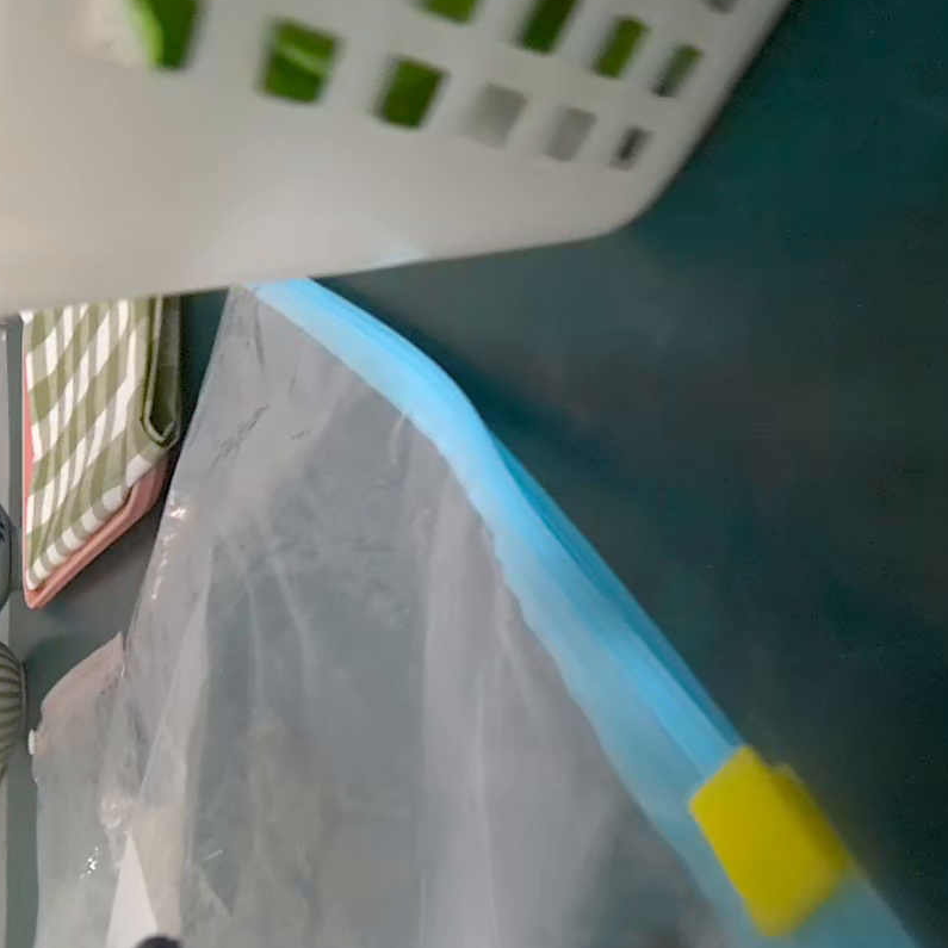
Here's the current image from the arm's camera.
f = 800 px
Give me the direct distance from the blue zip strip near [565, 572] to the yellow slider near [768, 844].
about 5.0cm
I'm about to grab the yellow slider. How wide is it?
about 1.5cm
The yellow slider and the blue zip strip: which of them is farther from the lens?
the blue zip strip
